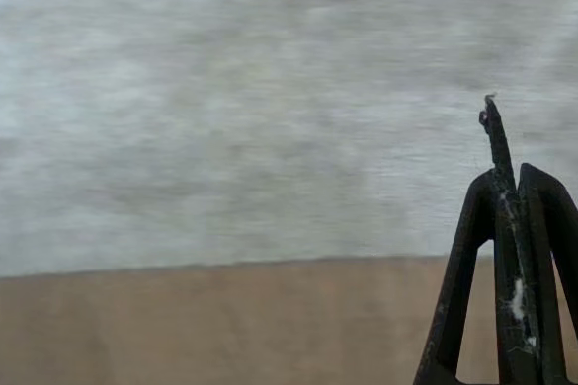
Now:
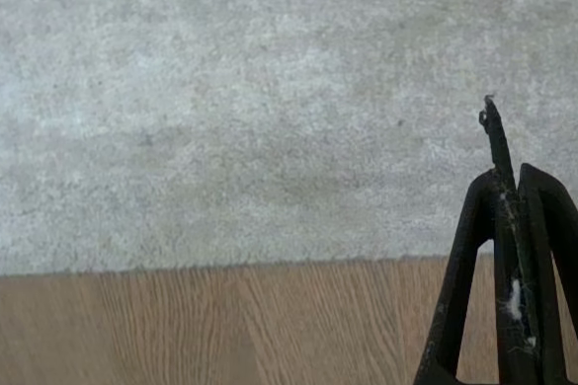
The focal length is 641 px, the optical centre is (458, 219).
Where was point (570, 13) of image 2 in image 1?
[365, 22]
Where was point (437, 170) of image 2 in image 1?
[256, 177]
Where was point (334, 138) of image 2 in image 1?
[154, 148]
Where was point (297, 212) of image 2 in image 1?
[129, 220]
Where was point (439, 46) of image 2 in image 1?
[242, 57]
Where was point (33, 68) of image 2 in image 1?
out of view
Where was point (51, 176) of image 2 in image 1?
out of view
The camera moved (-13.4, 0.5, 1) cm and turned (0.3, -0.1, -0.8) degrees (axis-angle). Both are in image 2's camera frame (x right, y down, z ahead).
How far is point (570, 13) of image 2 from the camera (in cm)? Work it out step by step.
Match in image 1: (365, 22)
Lens distortion: small
Corrected for the turn = (365, 22) rotated by (-0.3, 0.1, 0.8) degrees = (369, 24)
Disparity in x = 369 - 570 = -201 px
Pixels from centre = 369 - 458 = -89 px
Depth = (focal length × move right - pixels from centre × move ahead) / disparity = (641 × (-13.4) - (-89) × 1) / (-201) = (-8589.4 - (-89)) / (-201) = -8500.4 / (-201) = 42.3 cm
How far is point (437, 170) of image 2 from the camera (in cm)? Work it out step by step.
Match in image 1: (256, 177)
Lens distortion: small
Corrected for the turn = (256, 177) rotated by (-0.3, 0.1, 0.8) degrees = (258, 178)
Disparity in x = 258 - 437 = -179 px
Pixels from centre = 258 - 458 = -200 px
Depth = (focal length × move right - pixels from centre × move ahead) / disparity = (641 × (-13.4) - (-200) × 1) / (-179) = (-8589.4 - (-200)) / (-179) = -8389.4 / (-179) = 46.9 cm
